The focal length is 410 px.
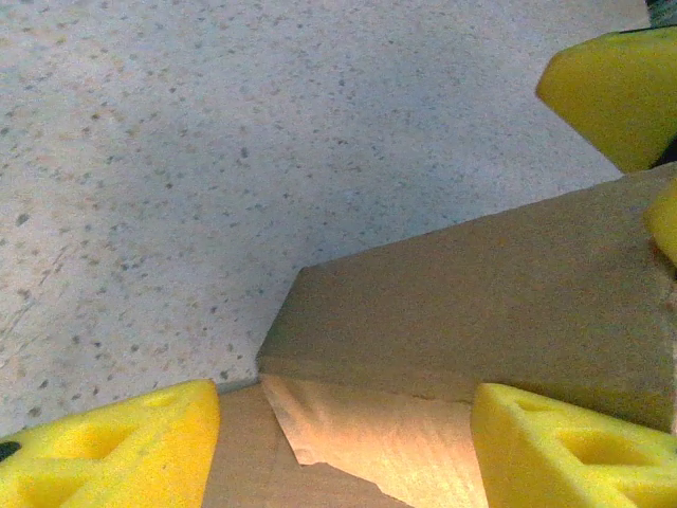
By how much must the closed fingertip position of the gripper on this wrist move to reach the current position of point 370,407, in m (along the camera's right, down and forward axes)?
(0.009, 0.014, 0.036)

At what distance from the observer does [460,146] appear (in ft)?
1.01

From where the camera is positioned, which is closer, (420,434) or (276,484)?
(420,434)

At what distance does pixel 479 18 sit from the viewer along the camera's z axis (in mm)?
355

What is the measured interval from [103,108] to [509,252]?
165mm

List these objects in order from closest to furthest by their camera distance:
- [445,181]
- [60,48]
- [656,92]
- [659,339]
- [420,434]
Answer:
[659,339], [420,434], [656,92], [60,48], [445,181]

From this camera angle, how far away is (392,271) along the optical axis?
5.68 inches

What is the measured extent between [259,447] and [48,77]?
175mm

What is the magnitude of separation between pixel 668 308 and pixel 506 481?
0.04 metres

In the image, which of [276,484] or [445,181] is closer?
[276,484]

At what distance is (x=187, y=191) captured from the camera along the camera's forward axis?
18.3cm

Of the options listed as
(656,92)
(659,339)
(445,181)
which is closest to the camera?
(659,339)

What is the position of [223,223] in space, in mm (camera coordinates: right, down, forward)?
(-53, -14, 191)

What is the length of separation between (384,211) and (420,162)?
53 millimetres

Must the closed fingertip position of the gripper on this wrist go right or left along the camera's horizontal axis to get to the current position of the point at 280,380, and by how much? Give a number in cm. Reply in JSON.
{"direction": "left", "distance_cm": 2.5}

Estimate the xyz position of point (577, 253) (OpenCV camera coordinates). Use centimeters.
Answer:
(5.3, 0.0, 9.0)

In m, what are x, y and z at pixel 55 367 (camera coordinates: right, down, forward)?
(-0.101, 0.041, 0.145)

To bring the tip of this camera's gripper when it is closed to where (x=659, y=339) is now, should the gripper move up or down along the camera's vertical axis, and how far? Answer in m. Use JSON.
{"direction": "up", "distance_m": 0.019}

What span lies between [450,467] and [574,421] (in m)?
0.05

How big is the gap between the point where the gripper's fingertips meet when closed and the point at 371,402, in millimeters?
37

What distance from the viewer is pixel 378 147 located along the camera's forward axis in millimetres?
257

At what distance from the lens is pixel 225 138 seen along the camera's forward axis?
0.20 meters

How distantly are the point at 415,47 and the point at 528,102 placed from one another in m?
0.15

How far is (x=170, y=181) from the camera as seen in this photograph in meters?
0.18

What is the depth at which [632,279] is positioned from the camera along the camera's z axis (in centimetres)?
7.8

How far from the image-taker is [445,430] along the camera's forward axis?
10.7 centimetres

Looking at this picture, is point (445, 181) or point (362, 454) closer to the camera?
point (362, 454)
